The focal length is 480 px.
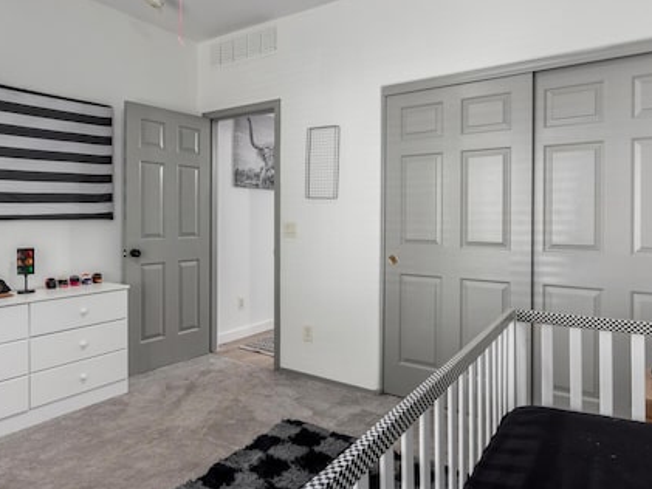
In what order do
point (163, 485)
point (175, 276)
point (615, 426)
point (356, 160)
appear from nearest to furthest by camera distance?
point (615, 426) < point (163, 485) < point (356, 160) < point (175, 276)

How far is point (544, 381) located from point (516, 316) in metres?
0.25

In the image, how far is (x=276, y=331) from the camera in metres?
3.60

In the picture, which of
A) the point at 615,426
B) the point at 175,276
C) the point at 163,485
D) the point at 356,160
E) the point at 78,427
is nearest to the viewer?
the point at 615,426

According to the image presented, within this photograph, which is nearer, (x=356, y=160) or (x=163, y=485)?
(x=163, y=485)

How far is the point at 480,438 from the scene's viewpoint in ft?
5.22

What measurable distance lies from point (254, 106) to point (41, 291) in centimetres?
193

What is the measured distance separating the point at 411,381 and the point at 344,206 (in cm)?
120

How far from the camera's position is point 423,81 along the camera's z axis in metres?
2.84

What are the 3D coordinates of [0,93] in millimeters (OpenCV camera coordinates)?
(-1900, -885, 2733)

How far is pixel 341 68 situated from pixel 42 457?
2.78 m

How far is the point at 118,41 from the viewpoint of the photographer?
340 centimetres

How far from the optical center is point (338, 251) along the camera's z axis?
129 inches

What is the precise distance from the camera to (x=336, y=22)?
125 inches

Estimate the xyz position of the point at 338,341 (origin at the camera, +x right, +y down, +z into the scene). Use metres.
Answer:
(0.09, 0.66, 3.30)

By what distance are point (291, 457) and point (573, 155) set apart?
205 cm

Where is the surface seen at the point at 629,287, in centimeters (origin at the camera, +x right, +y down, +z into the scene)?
(148, 20, 232)

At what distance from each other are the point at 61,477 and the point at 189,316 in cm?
174

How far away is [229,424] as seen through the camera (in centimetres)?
268

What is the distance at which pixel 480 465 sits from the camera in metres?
1.30

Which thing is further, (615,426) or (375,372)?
(375,372)

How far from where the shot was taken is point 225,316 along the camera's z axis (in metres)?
4.31

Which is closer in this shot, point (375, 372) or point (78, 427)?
point (78, 427)
